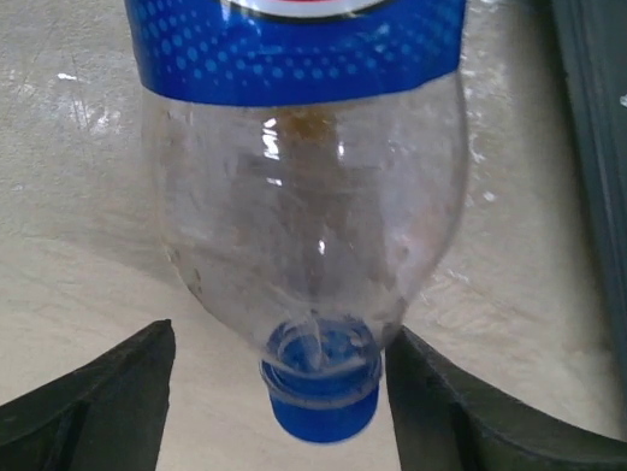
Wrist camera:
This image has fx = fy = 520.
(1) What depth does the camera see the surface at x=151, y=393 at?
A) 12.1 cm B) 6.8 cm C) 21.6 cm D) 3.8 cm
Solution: A
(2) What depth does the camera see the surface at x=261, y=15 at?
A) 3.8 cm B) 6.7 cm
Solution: B
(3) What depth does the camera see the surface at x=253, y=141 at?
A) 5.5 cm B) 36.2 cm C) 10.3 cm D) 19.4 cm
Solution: C
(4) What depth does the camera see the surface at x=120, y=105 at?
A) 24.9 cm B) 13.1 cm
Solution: B
